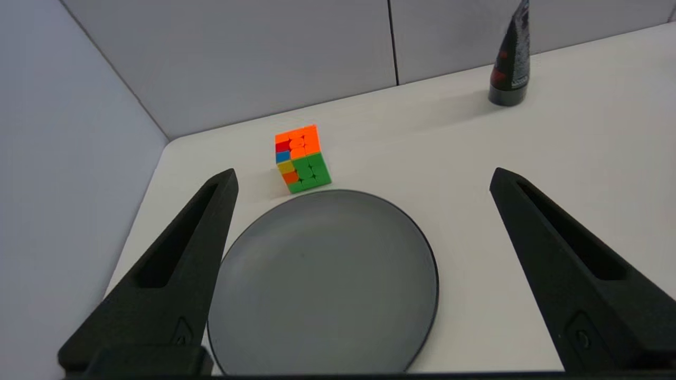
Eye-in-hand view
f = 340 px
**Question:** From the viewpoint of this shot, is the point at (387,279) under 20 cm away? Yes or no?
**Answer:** no

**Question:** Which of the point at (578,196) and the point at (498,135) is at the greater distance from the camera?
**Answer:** the point at (498,135)

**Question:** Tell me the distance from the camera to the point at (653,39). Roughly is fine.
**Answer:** about 49 cm

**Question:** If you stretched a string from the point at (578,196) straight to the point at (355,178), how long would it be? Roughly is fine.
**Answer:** about 24 cm

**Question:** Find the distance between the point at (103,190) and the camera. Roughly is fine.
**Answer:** about 43 cm

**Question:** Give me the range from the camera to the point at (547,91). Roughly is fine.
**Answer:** about 47 cm

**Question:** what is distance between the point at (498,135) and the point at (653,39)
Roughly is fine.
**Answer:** about 30 cm

